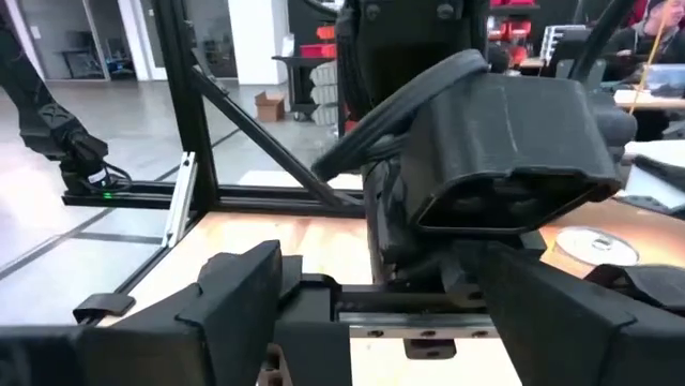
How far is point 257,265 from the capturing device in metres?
0.085

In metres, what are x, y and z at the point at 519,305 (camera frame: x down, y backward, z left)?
(0.026, -0.083, -0.042)

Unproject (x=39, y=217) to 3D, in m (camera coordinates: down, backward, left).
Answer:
(0.112, -1.694, 1.511)

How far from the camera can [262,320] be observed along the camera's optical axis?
0.087 metres

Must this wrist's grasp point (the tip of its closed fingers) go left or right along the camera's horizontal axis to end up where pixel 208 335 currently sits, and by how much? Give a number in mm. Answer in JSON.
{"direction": "left", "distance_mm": 34}

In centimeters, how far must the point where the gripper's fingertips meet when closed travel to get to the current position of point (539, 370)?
5.1

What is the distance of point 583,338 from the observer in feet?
0.209

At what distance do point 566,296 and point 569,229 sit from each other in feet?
1.045

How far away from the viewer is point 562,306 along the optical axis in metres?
0.069

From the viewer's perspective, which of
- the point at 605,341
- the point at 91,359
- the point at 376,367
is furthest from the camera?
the point at 376,367

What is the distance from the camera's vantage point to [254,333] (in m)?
0.082

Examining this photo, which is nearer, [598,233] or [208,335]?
[208,335]

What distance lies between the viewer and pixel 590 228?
334mm

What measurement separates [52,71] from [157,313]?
472.1cm

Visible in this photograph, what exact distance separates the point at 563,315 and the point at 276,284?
69 mm

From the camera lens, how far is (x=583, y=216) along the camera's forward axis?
351 mm

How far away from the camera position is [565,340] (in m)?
0.068

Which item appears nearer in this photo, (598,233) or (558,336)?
(558,336)

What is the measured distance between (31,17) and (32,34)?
0.504ft

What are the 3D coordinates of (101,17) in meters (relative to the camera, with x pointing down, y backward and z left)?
(-1.789, -3.470, 2.466)

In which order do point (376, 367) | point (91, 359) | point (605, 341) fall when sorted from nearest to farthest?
point (91, 359) < point (605, 341) < point (376, 367)

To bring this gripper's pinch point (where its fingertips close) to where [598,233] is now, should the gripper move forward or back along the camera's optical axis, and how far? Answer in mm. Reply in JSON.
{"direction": "forward", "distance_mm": 220}

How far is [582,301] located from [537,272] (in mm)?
14

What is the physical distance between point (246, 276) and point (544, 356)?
68mm

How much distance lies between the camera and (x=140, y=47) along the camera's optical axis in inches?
138.76

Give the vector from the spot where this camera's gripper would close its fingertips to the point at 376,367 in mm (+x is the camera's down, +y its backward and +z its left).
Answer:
(94, -116, -10)

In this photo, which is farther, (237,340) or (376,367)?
(376,367)
